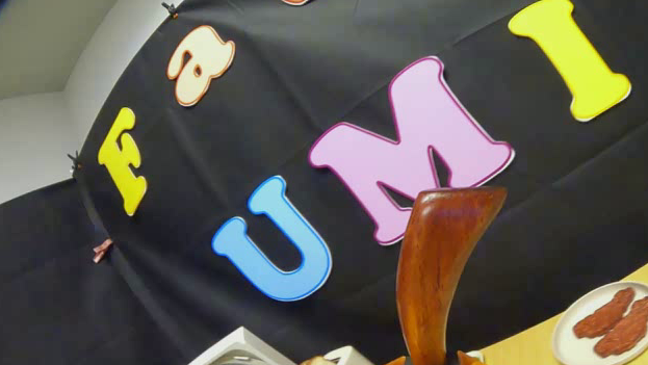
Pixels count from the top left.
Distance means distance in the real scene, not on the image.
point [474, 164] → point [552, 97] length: 0.23 m
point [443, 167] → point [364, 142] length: 0.18 m
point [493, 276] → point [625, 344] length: 0.37 m
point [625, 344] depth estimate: 0.27 m
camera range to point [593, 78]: 0.48 m
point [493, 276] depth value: 0.64 m
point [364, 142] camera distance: 0.71 m
